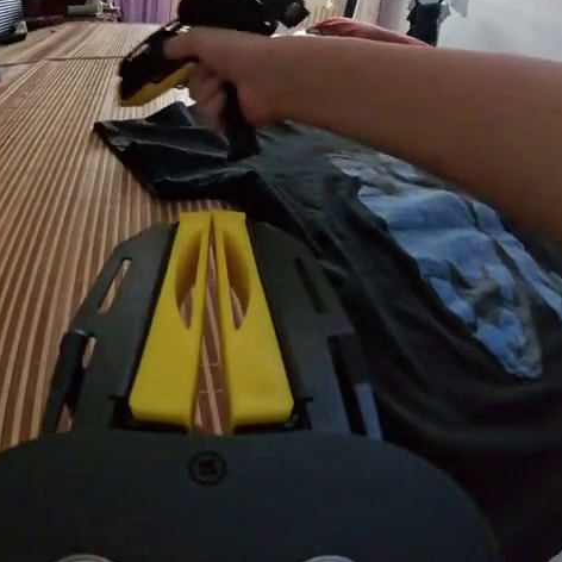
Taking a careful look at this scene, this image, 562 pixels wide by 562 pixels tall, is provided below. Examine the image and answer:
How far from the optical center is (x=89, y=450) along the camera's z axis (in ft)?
0.16

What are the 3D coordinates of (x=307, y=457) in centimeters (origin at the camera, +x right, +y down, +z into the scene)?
(0.6, 3.1, 5.6)

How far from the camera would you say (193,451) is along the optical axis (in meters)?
0.05

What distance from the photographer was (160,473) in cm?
5.0

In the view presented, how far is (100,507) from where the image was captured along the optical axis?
0.141ft

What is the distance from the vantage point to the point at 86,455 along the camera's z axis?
0.05 m

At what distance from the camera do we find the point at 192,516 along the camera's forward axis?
1.80 inches

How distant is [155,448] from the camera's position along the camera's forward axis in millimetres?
53

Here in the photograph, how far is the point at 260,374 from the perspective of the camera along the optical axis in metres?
0.07

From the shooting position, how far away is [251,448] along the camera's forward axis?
0.184ft

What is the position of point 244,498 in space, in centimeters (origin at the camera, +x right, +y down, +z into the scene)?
(-0.4, 3.6, 5.0)
